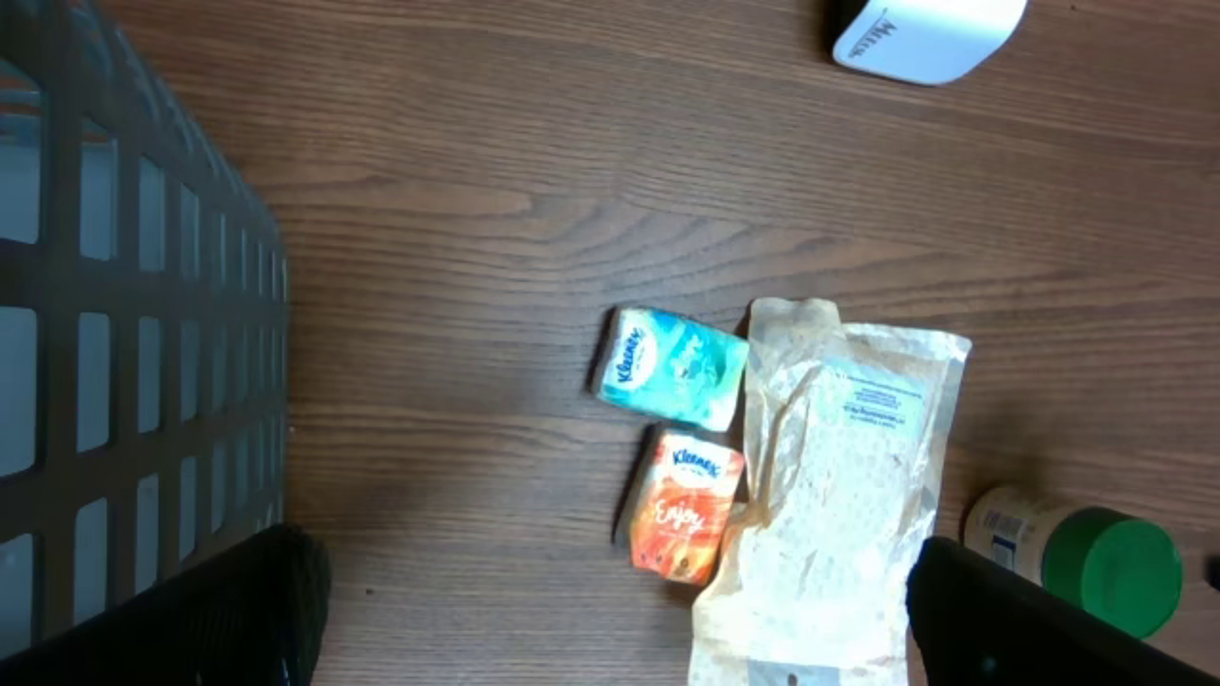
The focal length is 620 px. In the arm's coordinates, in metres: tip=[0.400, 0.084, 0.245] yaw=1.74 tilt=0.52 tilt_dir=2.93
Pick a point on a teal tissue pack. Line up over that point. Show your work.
Teal tissue pack: pixel (668, 374)
Going straight down, the gripper lands at: (517, 414)
Gap right in the image ~ 0.077 m
Gap up in the image ~ 0.022 m
Image right, in the arm's axes = (cos(yaw), sin(yaw)) = (cos(1.74), sin(1.74)) = (-0.168, 0.986)
Image up, in the arm's axes = (-sin(yaw), cos(yaw)) = (-0.986, -0.168)
Move = gap right * image right + gap up * image up = 0.077 * (-0.168, 0.986) + 0.022 * (-0.986, -0.168) = (-0.035, 0.072) m
New position = tip + move = (0.400, 0.084) + (-0.035, 0.072) = (0.365, 0.156) m
Length of the move = sqrt((-0.035)**2 + 0.072**2) = 0.080 m
Lined up already (within 0.02 m)? 0.080 >= 0.02, so no
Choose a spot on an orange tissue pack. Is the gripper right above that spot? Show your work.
Orange tissue pack: pixel (679, 498)
Going straight down, the gripper lands at: (517, 414)
Gap right in the image ~ 0.086 m
Gap up in the image ~ -0.044 m
Image right, in the arm's axes = (cos(yaw), sin(yaw)) = (cos(1.74), sin(1.74)) = (-0.168, 0.986)
Image up, in the arm's axes = (-sin(yaw), cos(yaw)) = (-0.986, -0.168)
Move = gap right * image right + gap up * image up = 0.086 * (-0.168, 0.986) + (-0.044) * (-0.986, -0.168) = (0.029, 0.092) m
New position = tip + move = (0.400, 0.084) + (0.029, 0.092) = (0.429, 0.176) m
Length of the move = sqrt(0.029**2 + 0.092**2) = 0.096 m
Lined up (within 0.02 m)? 0.096 >= 0.02, so no
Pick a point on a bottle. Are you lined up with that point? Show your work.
Bottle: pixel (1098, 555)
Going straight down, the gripper lands at: (517, 414)
Gap right in the image ~ 0.292 m
Gap up in the image ~ -0.068 m
Image right, in the arm's axes = (cos(yaw), sin(yaw)) = (cos(1.74), sin(1.74)) = (-0.168, 0.986)
Image up, in the arm's axes = (-sin(yaw), cos(yaw)) = (-0.986, -0.168)
Move = gap right * image right + gap up * image up = 0.292 * (-0.168, 0.986) + (-0.068) * (-0.986, -0.168) = (0.018, 0.299) m
New position = tip + move = (0.400, 0.084) + (0.018, 0.299) = (0.418, 0.383) m
Length of the move = sqrt(0.018**2 + 0.299**2) = 0.300 m
Lined up (within 0.02 m)? 0.300 >= 0.02, so no
